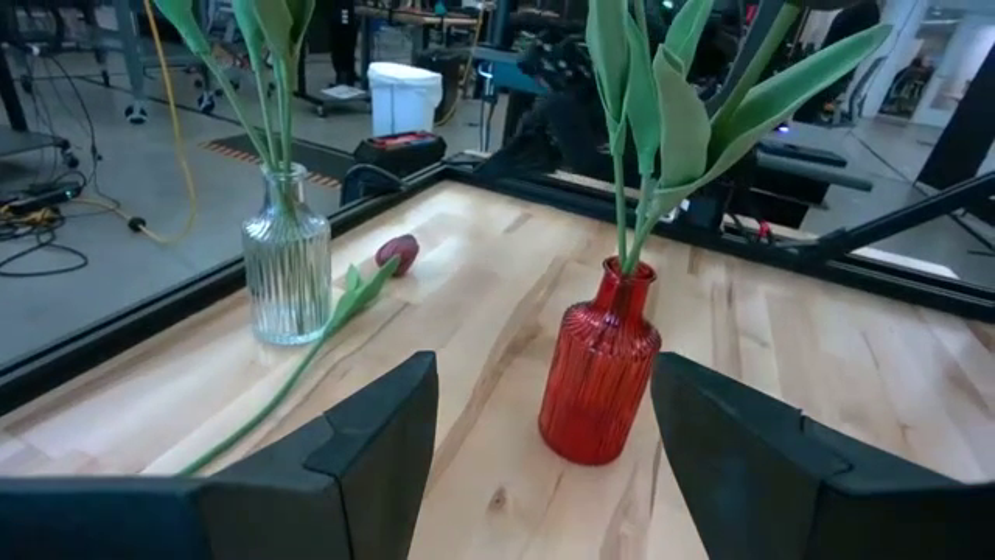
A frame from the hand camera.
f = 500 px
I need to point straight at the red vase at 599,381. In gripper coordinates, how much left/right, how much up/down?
right: 1.7 inches, down: 3.7 inches
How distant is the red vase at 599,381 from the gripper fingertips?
approx. 7.2 inches
